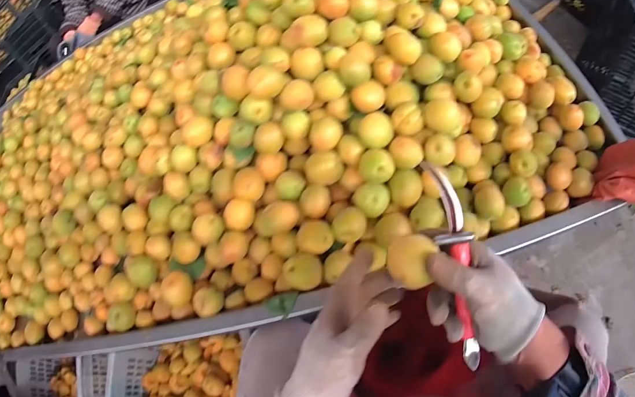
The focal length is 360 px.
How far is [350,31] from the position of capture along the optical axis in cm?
47.1

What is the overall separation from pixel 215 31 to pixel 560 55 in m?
0.654

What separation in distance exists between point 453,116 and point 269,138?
0.867ft

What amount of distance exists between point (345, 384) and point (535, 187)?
1.304ft

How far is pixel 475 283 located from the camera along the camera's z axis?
0.257 metres

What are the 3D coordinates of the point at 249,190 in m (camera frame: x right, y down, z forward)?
(-0.100, -0.011, 0.517)

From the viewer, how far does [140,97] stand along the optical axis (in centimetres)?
64.9

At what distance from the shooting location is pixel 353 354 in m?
0.266

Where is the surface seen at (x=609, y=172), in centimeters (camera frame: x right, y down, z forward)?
(46.1, -4.9, 42.0)

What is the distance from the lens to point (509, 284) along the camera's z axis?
25.4cm

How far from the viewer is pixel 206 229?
50.3 centimetres

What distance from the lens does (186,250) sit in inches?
19.61

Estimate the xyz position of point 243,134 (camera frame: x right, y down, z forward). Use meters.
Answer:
(-0.111, -0.097, 0.520)

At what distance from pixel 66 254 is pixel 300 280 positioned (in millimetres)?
493

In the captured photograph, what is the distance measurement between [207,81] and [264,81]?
12.6cm

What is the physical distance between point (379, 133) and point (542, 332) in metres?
0.327

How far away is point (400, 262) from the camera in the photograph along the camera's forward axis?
286 mm

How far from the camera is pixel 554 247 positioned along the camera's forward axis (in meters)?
0.833
